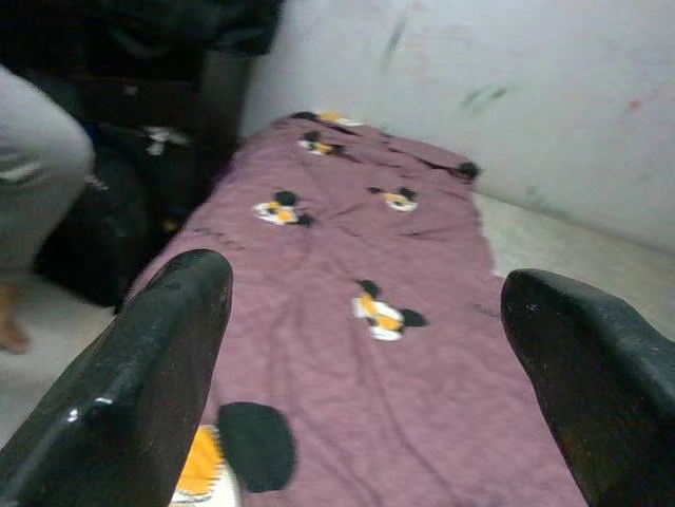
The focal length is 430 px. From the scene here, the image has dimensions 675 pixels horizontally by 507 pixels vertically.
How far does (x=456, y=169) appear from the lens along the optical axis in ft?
4.218

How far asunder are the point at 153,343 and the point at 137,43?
1090mm

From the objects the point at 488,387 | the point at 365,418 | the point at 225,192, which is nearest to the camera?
the point at 365,418

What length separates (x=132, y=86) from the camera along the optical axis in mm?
1005

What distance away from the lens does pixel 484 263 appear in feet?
3.050

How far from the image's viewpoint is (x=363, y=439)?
495 millimetres

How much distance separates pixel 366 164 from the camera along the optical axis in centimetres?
120.6

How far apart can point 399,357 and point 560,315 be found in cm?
56.8

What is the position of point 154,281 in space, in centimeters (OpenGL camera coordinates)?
(-3.5, -0.5, -8.2)

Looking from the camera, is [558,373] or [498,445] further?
[498,445]

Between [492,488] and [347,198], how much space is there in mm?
675

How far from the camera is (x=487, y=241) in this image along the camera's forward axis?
3.673ft

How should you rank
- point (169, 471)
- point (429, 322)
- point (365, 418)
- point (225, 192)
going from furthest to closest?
1. point (225, 192)
2. point (429, 322)
3. point (365, 418)
4. point (169, 471)

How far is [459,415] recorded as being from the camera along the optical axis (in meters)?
0.565

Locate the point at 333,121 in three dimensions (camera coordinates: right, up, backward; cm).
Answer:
(-1.8, 39.7, -130.8)

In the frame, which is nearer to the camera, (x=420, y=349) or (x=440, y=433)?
(x=440, y=433)

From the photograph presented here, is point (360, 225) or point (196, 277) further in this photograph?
point (360, 225)

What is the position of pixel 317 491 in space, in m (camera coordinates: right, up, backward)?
(-0.022, -0.242, -0.434)

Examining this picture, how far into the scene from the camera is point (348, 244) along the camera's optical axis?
85.2 centimetres

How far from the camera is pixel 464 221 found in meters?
1.079

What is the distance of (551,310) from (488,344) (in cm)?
67.0

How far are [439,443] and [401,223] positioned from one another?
0.548 metres

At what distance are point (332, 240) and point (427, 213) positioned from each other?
12.43 inches
